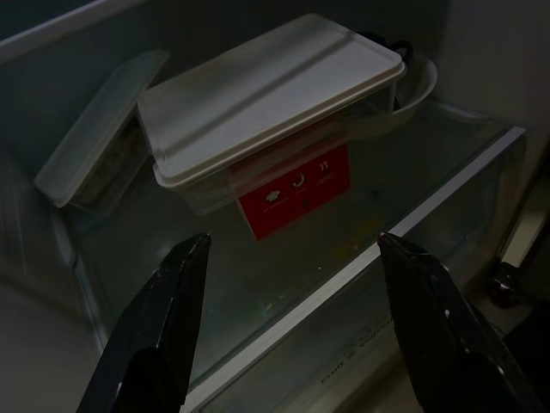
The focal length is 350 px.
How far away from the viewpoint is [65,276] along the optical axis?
1.112 feet

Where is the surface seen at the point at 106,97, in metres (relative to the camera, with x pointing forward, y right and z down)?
(0.413, -0.202, -0.128)

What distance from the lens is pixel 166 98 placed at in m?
0.311

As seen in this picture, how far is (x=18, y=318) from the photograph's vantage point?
0.231m

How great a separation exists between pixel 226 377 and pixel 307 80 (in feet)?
0.773

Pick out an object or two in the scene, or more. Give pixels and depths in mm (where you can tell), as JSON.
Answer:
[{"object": "white lidded box", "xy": [266, 85], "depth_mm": 286}, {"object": "lowest glass shelf", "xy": [361, 249]}, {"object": "red label", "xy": [297, 189], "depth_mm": 312}]

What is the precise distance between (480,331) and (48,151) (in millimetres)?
510

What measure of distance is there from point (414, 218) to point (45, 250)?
35.2 centimetres

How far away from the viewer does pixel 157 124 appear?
28.7 centimetres

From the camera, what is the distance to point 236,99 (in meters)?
0.282

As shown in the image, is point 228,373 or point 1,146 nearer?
point 228,373

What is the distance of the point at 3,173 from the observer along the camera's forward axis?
0.371 m

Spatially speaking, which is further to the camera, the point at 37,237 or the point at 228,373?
the point at 37,237

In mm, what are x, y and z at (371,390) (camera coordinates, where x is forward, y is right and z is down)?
(489, 133, 260)

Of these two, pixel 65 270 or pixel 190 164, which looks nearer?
pixel 190 164

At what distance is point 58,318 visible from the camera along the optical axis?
276 millimetres

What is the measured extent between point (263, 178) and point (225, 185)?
1.24 inches

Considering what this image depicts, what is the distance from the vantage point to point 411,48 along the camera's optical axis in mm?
380
